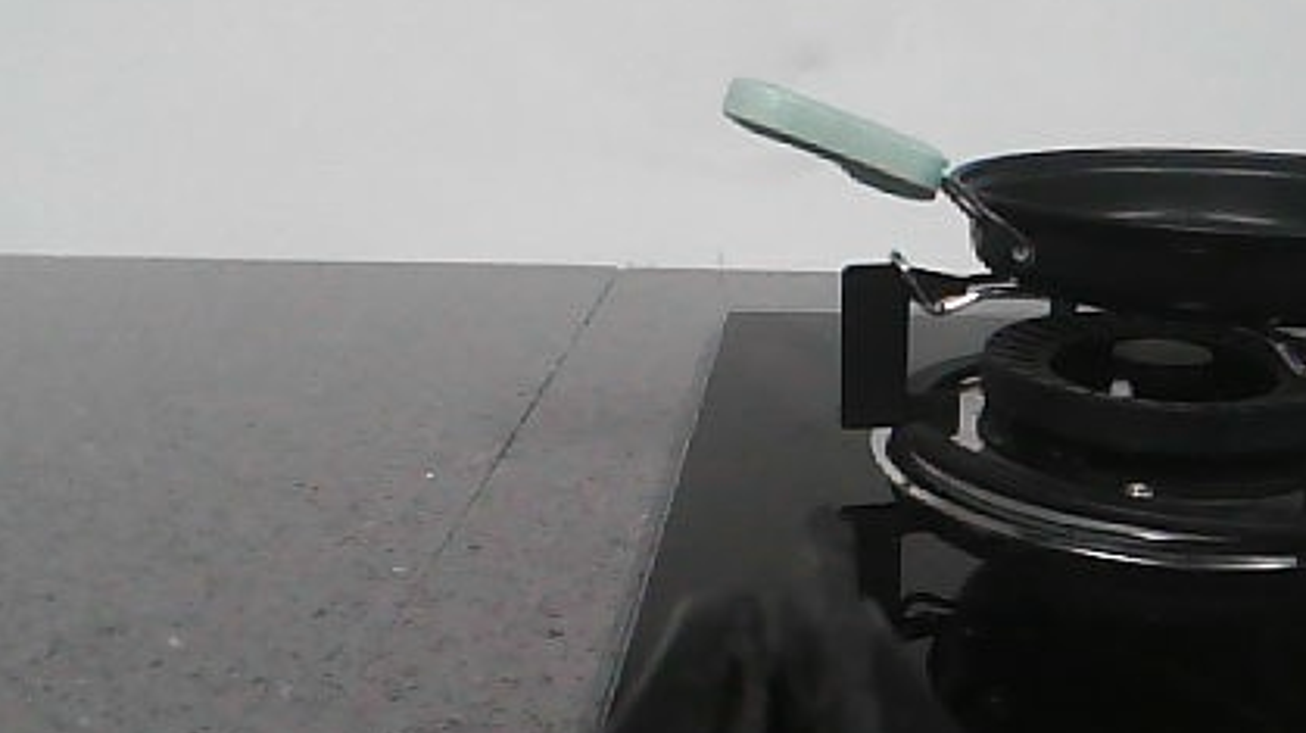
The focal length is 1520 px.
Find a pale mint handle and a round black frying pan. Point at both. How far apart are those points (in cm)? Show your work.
Pale mint handle: at (886, 160), depth ≈ 41.0 cm
Round black frying pan: at (1260, 238), depth ≈ 38.0 cm
Difference in the image plane ≈ 9.4 cm
Depth difference = 41.0 - 38.0 = 3.0 cm
Distance = √(difference in the image plane² + depth difference²) = √(9.4² + 3.0²) = 9.9 cm
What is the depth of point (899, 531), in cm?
42.9
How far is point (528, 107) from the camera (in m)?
0.724
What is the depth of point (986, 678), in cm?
34.6
